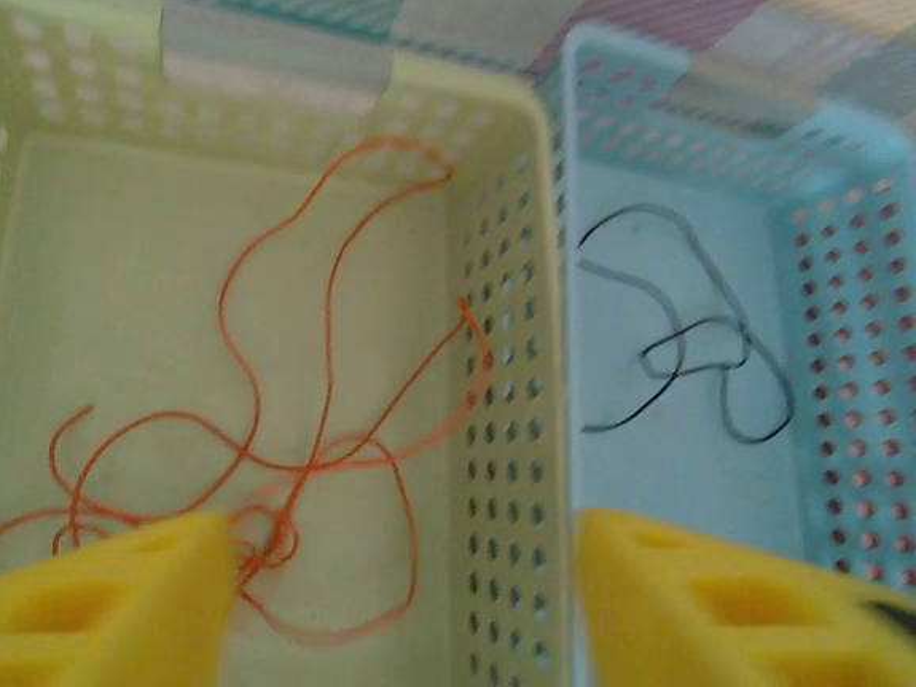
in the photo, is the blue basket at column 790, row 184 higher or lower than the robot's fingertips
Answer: Higher
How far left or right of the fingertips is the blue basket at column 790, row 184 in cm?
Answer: Right 22.6 cm
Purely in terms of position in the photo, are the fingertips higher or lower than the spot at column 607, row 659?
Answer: Higher
